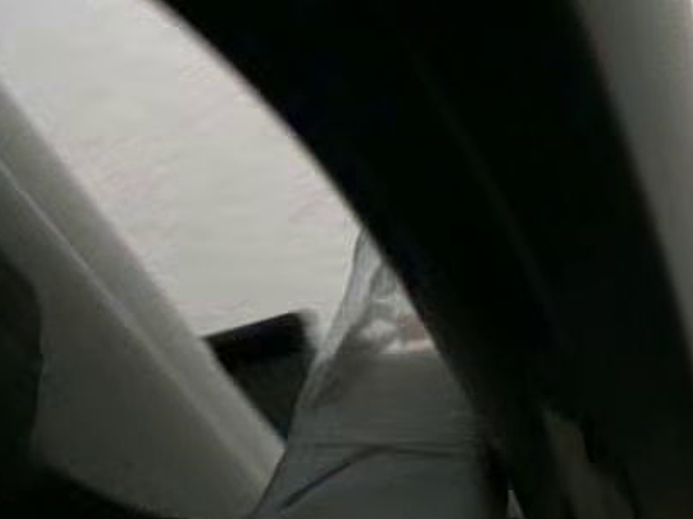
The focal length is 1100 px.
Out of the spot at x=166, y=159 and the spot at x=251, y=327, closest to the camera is the spot at x=251, y=327.
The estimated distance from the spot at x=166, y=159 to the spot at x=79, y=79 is 2.9 inches.
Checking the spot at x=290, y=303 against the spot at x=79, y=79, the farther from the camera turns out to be the spot at x=79, y=79.
